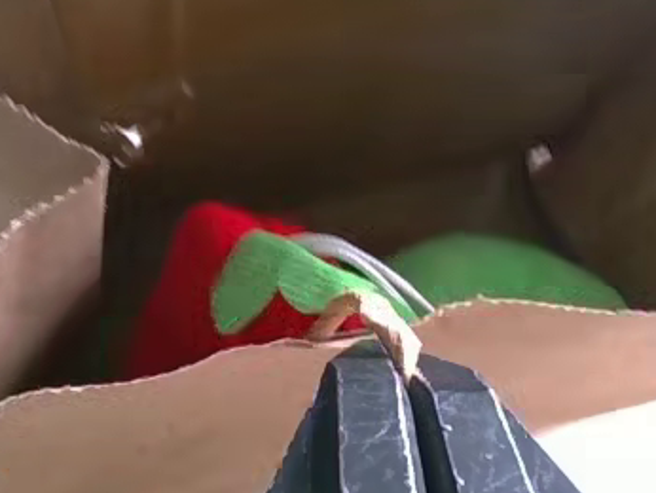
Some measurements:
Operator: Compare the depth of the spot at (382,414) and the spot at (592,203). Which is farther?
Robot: spot at (592,203)
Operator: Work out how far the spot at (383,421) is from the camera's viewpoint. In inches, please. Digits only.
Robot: 2.8
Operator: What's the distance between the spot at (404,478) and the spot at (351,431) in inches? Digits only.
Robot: 0.3
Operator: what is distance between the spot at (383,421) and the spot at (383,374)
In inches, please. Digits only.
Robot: 0.4
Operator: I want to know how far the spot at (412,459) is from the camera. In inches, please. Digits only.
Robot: 2.6
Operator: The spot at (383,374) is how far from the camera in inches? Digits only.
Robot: 3.1
